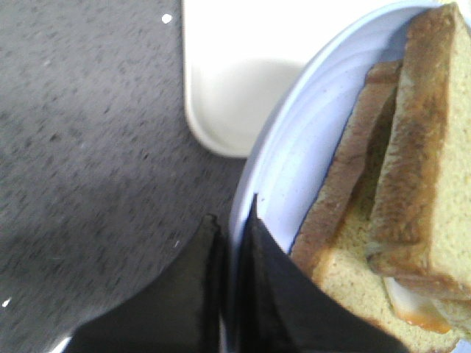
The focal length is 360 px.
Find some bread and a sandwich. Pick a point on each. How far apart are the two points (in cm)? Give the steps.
Bread: at (421, 216), depth ≈ 12.5 cm
Sandwich: at (383, 242), depth ≈ 13.2 cm
Difference across the image ≈ 1.4 cm
Depth difference = 13.2 - 12.5 = 0.7 cm
Distance = sqrt(difference across the image^2 + depth difference^2) = sqrt(1.4^2 + 0.7^2) = 1.6 cm
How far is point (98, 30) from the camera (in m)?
0.230
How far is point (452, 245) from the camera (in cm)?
12.6
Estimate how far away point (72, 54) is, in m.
0.219
